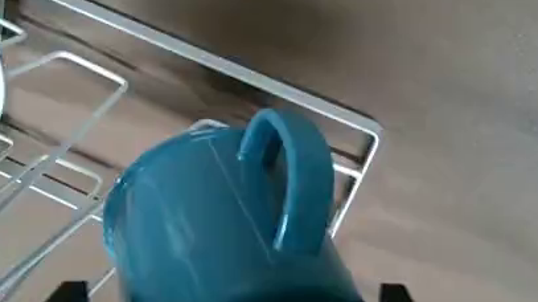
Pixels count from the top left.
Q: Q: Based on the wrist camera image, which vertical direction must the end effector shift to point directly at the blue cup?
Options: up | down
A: up
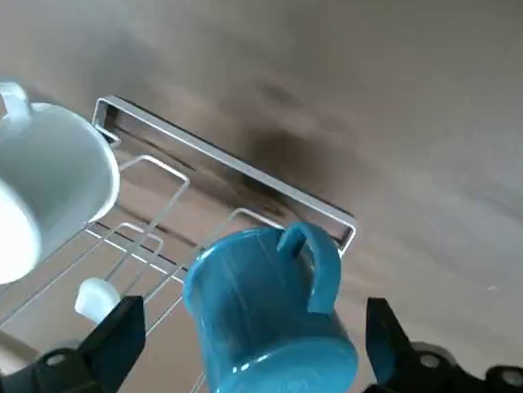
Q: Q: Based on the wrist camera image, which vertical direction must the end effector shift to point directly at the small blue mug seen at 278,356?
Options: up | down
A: down
